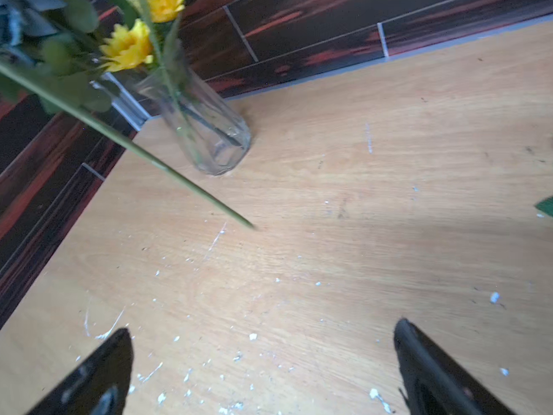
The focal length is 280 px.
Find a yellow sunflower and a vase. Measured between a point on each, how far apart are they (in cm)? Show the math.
Yellow sunflower: at (128, 48), depth ≈ 34.3 cm
Vase: at (212, 133), depth ≈ 42.7 cm
Offset across the image ≈ 12.2 cm
Depth offset = 42.7 - 34.3 = 8.4 cm
Total distance = √(offset across the image² + depth offset²) = √(12.2² + 8.4²) = 14.8 cm
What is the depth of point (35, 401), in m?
0.382
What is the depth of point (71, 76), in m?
0.328
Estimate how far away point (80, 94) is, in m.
0.342
